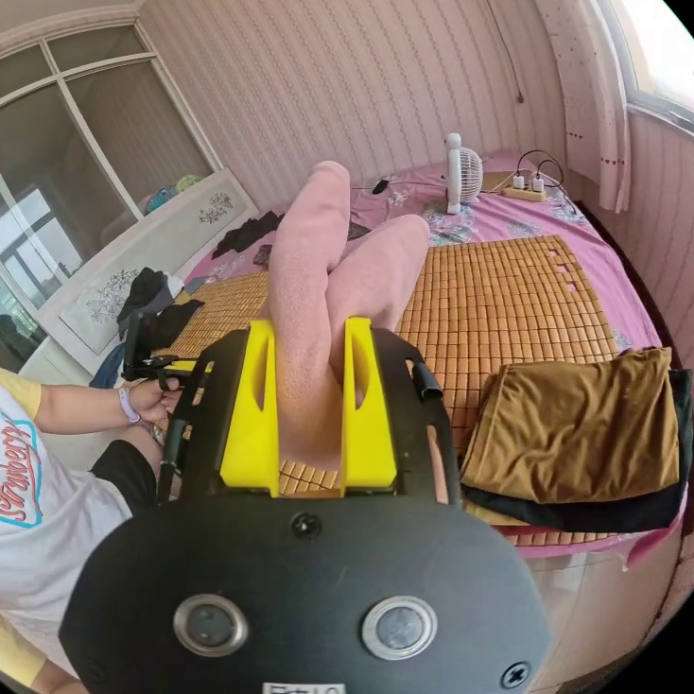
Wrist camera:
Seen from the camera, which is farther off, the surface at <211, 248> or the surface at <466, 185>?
surface at <211, 248>
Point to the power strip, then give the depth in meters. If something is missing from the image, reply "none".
<526, 187>, 1.04 metres
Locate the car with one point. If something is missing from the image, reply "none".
none
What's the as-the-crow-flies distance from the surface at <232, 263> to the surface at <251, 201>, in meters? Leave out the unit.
1.15
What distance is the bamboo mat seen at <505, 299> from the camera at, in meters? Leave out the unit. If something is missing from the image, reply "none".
0.74
